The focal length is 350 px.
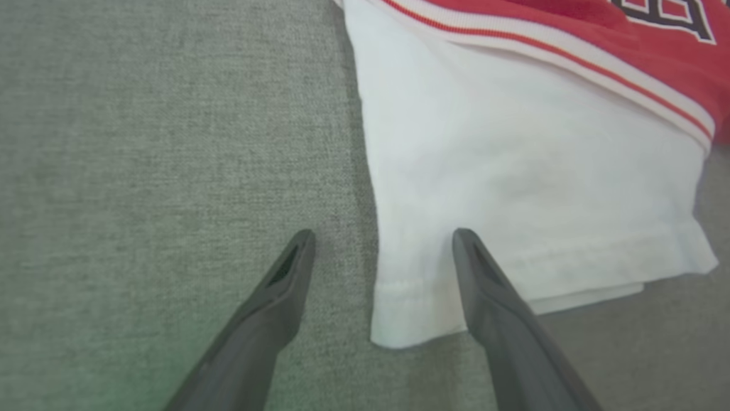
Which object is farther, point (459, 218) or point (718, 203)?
point (718, 203)

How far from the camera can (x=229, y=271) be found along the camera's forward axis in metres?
0.091

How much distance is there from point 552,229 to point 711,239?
80 mm

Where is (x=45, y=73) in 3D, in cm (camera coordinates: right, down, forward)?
(-9.9, -4.1, 10.7)

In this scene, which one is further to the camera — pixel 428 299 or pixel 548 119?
pixel 548 119

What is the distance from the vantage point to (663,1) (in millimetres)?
176

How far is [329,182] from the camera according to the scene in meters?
0.107

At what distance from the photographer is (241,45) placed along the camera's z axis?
125mm

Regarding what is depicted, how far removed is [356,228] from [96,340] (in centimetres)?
7.1

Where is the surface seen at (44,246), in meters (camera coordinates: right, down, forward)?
(-0.082, 0.010, 0.086)

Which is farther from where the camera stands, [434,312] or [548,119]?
[548,119]

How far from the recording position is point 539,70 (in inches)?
5.23

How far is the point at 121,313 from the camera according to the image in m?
0.083

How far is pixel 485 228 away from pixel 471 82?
0.180 feet

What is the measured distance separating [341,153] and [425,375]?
0.072m

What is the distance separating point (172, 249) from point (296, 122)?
2.10 inches

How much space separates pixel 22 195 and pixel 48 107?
0.095 feet

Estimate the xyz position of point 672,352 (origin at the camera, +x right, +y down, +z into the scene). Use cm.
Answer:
(11.1, 5.2, 11.0)

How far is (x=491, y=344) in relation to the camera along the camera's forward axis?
0.244ft

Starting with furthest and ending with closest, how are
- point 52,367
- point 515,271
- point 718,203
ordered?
point 718,203 → point 515,271 → point 52,367

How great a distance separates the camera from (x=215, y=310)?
8.7cm

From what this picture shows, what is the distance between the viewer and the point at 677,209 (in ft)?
0.392

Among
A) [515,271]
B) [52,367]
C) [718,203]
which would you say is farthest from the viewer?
[718,203]
